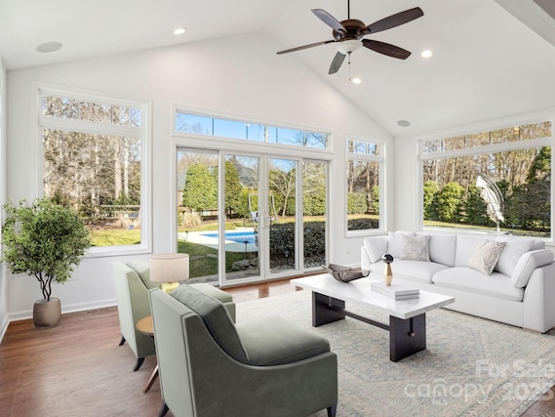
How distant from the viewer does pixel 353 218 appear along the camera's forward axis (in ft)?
23.5

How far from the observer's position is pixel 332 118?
6.72m

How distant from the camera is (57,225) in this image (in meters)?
3.54

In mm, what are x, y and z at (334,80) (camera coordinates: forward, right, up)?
(6541, 1047, 2375)

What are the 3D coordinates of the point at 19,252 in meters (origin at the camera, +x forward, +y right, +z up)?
(3.40, -2.59, -0.44)

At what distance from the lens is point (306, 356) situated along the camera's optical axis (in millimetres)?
2023

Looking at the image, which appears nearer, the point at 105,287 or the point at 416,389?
the point at 416,389

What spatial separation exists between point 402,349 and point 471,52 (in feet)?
13.7

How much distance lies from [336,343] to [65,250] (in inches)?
114

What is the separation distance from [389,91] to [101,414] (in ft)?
20.2

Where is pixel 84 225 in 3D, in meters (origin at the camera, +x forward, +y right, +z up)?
(4.11, -2.32, -0.20)

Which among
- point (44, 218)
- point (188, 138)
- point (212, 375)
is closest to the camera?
point (212, 375)

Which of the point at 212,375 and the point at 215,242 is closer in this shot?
the point at 212,375

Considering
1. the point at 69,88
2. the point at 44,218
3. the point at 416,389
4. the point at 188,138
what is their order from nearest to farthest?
the point at 416,389 → the point at 44,218 → the point at 69,88 → the point at 188,138

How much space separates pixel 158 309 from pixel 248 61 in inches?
187

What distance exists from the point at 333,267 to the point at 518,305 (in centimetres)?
188

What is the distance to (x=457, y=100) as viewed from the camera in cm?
592

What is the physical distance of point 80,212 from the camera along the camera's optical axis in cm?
437

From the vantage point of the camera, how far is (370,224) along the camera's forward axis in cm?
744

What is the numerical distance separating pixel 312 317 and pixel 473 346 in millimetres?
1491

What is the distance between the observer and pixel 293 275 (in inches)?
245

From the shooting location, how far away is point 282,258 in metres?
6.16

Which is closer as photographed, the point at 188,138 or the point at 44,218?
the point at 44,218
